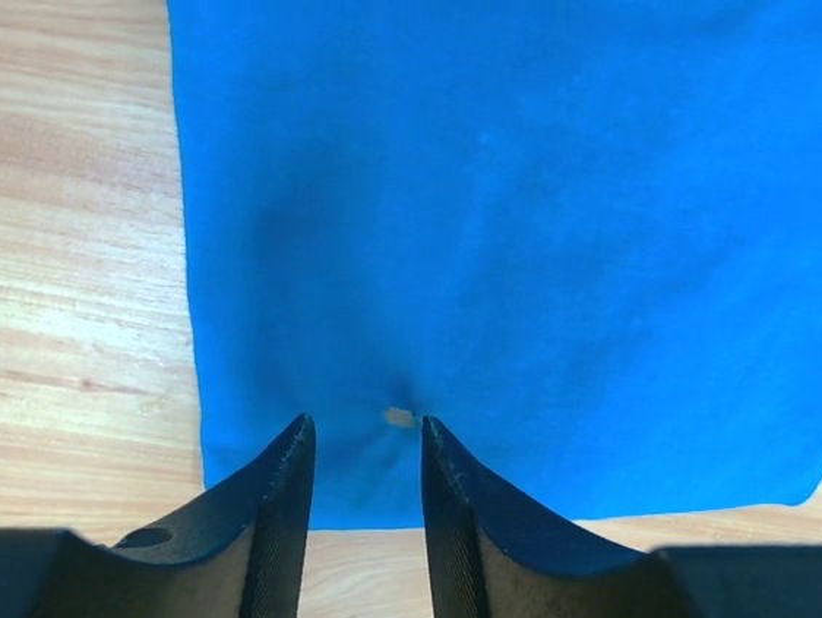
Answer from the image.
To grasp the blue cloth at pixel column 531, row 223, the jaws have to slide right.
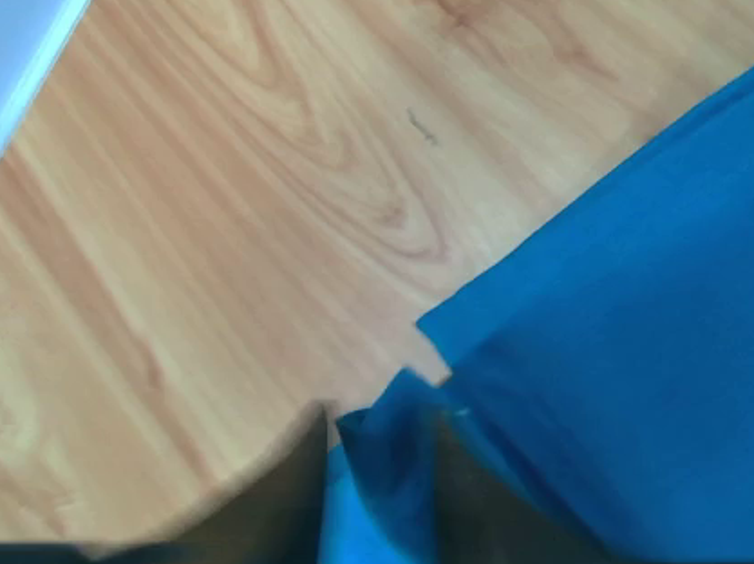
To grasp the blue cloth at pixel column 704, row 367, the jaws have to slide right.
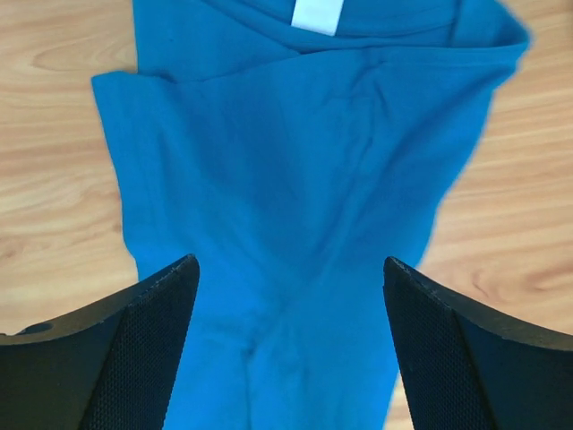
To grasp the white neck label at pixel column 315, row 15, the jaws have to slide right.
